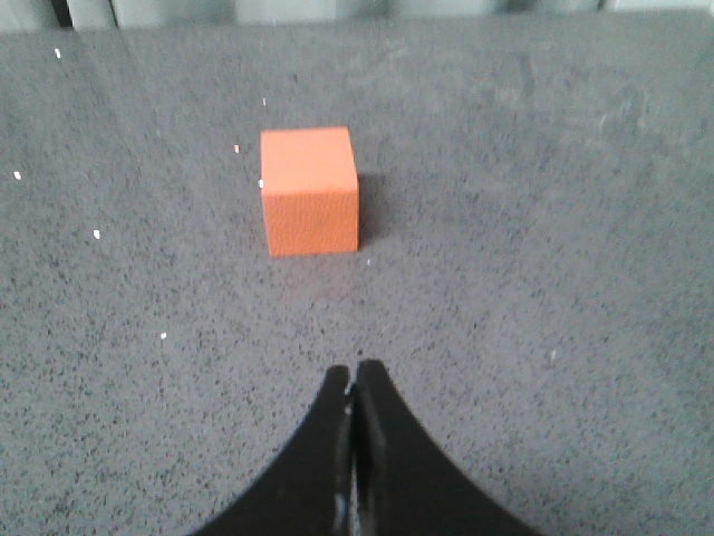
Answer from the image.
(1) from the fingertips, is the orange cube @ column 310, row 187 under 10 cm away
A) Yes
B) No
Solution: B) No
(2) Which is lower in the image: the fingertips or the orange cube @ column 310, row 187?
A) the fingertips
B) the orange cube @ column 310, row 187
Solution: A) the fingertips
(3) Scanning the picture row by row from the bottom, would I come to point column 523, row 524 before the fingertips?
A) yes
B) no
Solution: A) yes
